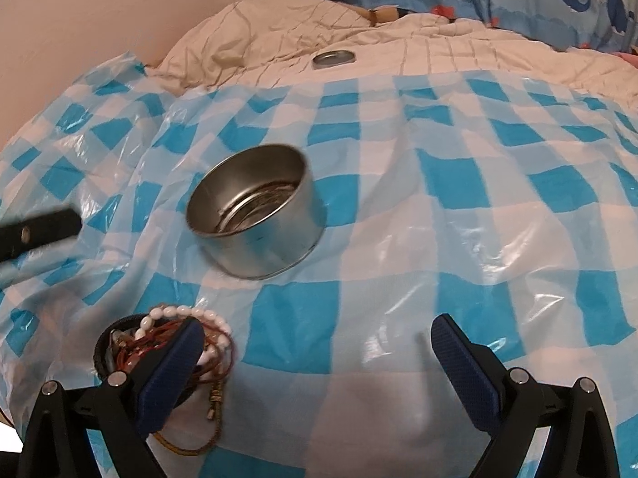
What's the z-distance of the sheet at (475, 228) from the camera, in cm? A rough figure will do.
Roughly 16cm.
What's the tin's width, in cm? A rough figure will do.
8cm wide.
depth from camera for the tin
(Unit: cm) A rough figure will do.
About 17cm from the camera.
